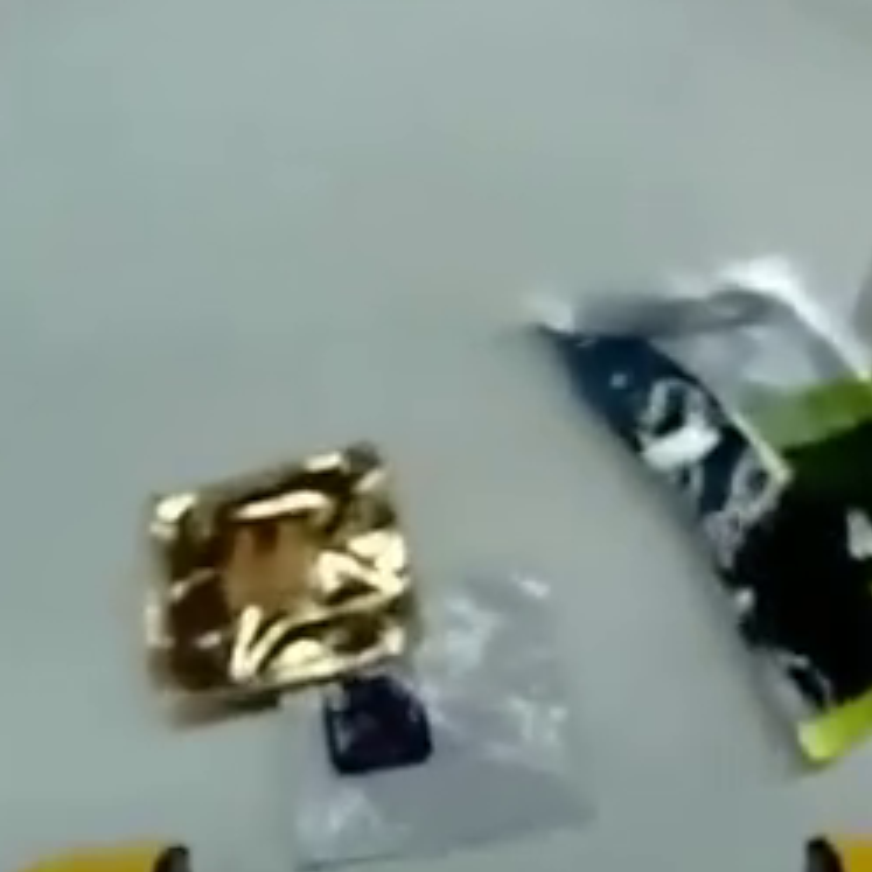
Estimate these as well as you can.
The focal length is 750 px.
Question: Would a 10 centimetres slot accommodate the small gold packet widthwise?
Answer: yes

